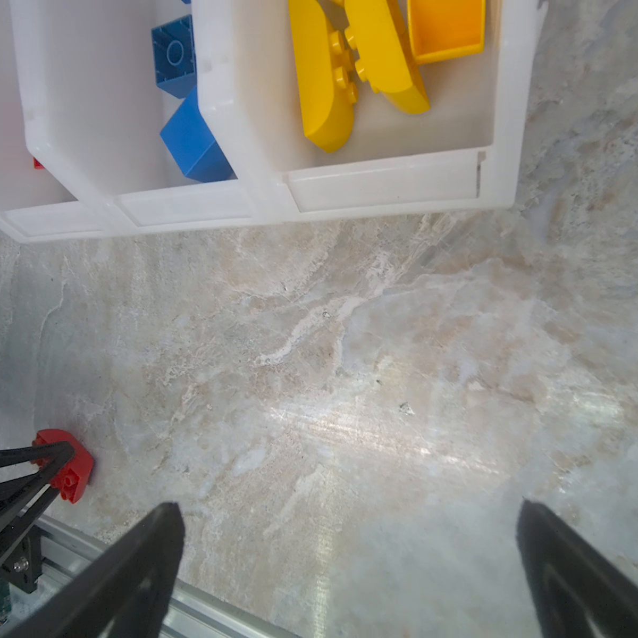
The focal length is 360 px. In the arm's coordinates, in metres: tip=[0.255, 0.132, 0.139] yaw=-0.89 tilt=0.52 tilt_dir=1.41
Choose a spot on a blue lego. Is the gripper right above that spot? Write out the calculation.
Blue lego: at (173, 36)
Going straight down, the gripper lands at: (424, 389)
Gap right in the picture ≈ -0.154 m
Gap up in the picture ≈ 0.204 m
Picture right, in the arm's axes = (cos(yaw), sin(yaw)) = (cos(-0.89), sin(-0.89)) = (0.629, -0.777)
Picture up, in the arm's axes = (-sin(yaw), cos(yaw)) = (0.777, 0.629)
Move = gap right * picture right + gap up * picture up = -0.154 * (0.629, -0.777) + 0.204 * (0.777, 0.629) = (0.062, 0.248) m
New position = tip + move = (0.255, 0.132) + (0.062, 0.248) = (0.317, 0.380) m
Distance to move = sqrt(0.062^2 + 0.248^2) = 0.256 m
Lined up (within 0.02 m)? 0.256 >= 0.02, so no
